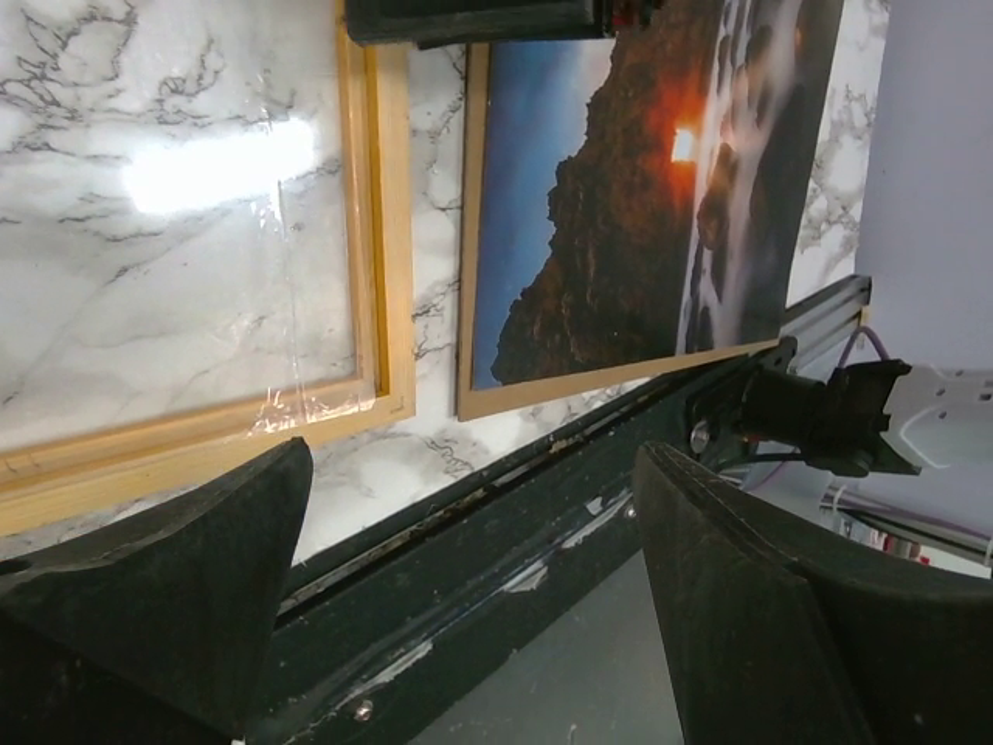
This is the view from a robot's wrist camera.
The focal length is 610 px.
Prompt: Right or left: which way to slide the gripper toward the pane at (174, 255)? Tell me briefly.
Response: Left for the pane at (174, 255).

Prompt: How far forward of the tool tip is the pane at (174, 255), along the tool axis? (in mm) Tell me briefly.
Response: About 93 mm along the axis.

